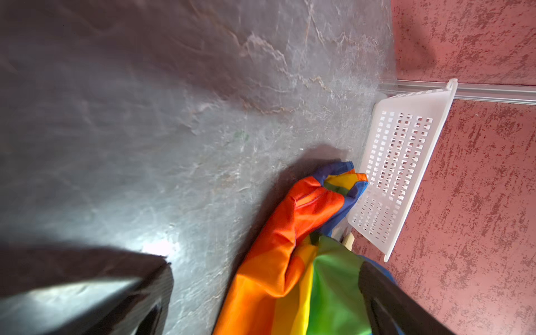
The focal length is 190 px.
Determine the lateral and vertical displacement of the end effector required to align it with the white perforated basket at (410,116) in the end effector's frame. Use a full sentence. The planar move that aligns the end effector with the white perforated basket is 25.0 cm right and 1.5 cm up.
Ignoring left-right and up-down, how far ahead of the fingers along the approach axis is the white perforated basket? Use a full sentence. The approach-axis offset between the TCP and the white perforated basket is 25.7 cm.
